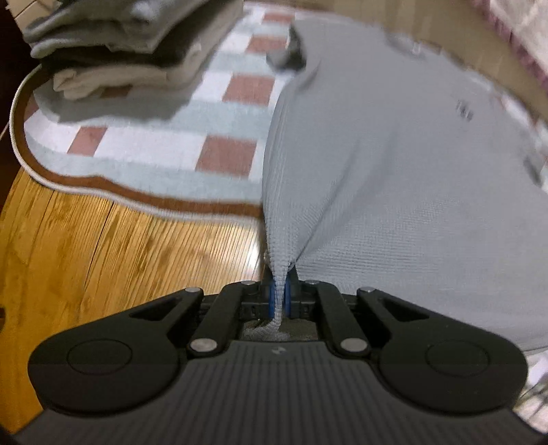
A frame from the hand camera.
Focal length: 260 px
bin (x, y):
Not in view
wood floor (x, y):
column 102, row 246
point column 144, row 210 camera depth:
11.1 inches
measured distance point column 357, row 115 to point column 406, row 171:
3.9 inches
